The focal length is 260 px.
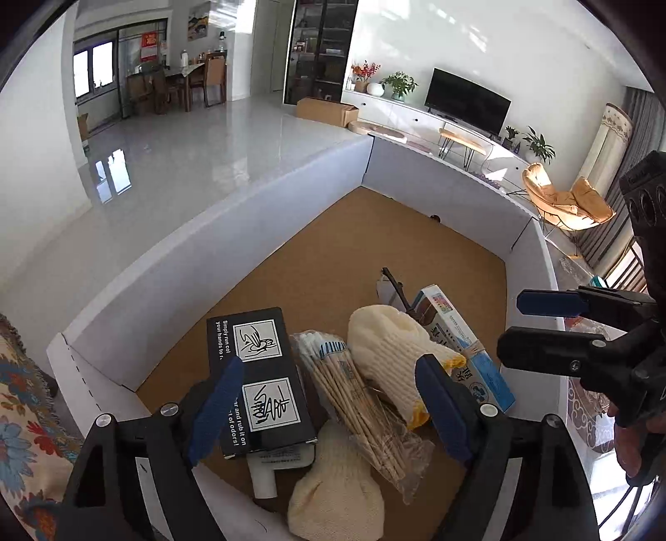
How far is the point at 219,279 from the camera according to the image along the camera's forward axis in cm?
23.5

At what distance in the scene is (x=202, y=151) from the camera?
177.8cm

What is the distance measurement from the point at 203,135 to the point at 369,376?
2.779 m

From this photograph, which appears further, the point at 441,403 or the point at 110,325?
the point at 110,325

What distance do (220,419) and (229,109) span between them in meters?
3.851

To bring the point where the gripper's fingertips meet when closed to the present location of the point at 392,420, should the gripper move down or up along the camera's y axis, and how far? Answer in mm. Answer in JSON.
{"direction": "down", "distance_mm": 53}

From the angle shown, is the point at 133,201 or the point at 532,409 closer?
the point at 532,409

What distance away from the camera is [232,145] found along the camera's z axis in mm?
1863

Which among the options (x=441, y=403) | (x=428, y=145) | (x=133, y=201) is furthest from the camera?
(x=428, y=145)

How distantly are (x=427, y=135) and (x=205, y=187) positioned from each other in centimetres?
224.9

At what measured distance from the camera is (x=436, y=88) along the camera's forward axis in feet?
6.350

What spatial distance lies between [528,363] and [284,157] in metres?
2.009

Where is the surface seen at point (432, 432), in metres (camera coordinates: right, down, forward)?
(0.093, 0.126, 0.186)

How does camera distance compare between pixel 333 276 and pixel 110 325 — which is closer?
pixel 110 325

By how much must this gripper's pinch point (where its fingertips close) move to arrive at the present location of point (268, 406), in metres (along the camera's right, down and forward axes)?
(-0.036, 0.039, 0.015)

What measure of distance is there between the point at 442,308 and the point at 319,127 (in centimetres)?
268.3

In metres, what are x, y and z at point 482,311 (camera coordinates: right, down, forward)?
(0.198, 0.028, 0.282)

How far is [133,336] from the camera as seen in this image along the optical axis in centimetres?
16.3

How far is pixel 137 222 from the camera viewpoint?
1163 millimetres

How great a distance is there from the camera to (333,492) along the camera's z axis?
0.129 m

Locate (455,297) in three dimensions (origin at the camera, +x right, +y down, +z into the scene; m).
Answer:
(0.160, 0.010, 0.290)

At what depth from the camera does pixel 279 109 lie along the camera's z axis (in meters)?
2.698

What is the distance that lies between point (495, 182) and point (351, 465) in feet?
9.678

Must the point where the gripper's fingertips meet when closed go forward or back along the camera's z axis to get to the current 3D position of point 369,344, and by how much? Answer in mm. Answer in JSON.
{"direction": "forward", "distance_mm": 54}

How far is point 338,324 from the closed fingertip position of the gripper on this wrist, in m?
0.117

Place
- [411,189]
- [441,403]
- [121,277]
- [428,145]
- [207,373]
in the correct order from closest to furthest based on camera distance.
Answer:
[441,403], [121,277], [207,373], [411,189], [428,145]

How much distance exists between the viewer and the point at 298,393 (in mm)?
153
